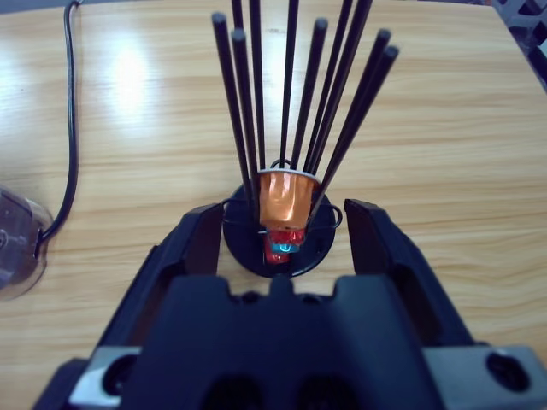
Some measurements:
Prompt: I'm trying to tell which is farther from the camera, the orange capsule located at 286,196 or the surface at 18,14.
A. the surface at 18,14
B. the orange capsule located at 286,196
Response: A

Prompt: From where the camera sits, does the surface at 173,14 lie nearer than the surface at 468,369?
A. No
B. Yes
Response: A

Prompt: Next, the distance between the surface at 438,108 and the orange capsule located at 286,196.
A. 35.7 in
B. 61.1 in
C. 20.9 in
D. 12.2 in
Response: D

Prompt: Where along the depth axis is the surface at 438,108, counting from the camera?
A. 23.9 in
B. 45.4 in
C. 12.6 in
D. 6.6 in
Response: C

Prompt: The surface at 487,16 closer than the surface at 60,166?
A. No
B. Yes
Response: A

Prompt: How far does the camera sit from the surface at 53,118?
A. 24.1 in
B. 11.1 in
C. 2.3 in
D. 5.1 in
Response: B

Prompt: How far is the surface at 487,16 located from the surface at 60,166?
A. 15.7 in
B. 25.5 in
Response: B

